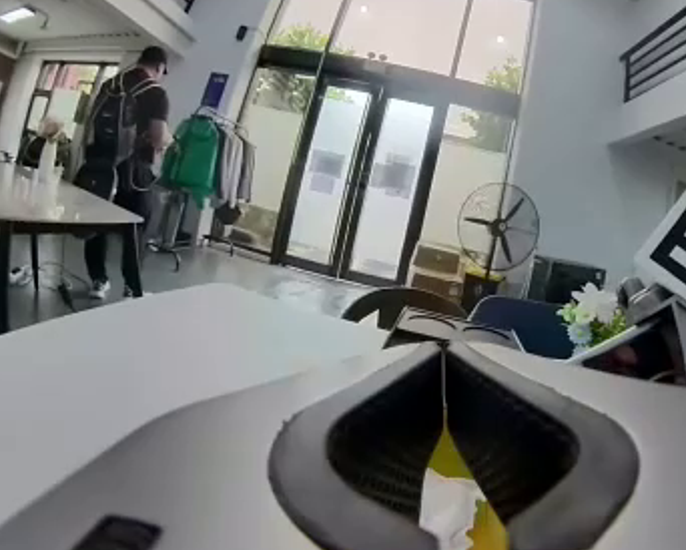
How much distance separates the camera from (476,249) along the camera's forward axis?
2.717 meters

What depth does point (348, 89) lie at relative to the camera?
10.689ft

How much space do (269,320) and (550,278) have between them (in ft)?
8.068

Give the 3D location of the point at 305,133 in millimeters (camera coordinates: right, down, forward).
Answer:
(-510, -1639, 3445)

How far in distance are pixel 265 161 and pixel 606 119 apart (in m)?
4.256

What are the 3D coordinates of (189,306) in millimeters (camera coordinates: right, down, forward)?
(-296, 67, 609)

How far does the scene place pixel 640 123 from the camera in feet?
5.772

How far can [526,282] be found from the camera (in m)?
2.646

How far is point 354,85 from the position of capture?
3232 millimetres

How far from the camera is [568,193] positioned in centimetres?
263.7

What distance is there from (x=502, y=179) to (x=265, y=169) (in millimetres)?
2891

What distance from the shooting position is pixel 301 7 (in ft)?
10.554

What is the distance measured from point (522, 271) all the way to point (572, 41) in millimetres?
2992

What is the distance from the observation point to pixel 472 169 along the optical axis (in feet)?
10.225

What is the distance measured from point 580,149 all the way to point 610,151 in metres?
0.423

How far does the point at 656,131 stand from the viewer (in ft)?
5.421

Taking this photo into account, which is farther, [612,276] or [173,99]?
[173,99]

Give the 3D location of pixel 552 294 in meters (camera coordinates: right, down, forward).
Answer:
(1.758, 0.252, 2.237)

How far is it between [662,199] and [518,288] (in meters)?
2.319

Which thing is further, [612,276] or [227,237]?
[227,237]
